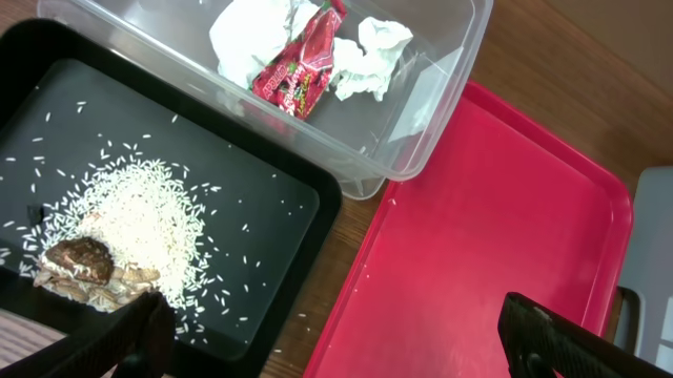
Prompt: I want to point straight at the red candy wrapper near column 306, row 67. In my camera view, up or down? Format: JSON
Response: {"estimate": "up"}

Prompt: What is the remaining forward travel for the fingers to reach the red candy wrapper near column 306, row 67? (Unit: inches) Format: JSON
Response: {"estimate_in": 9.8}

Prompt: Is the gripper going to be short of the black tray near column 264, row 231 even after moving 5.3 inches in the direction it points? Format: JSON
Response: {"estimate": true}

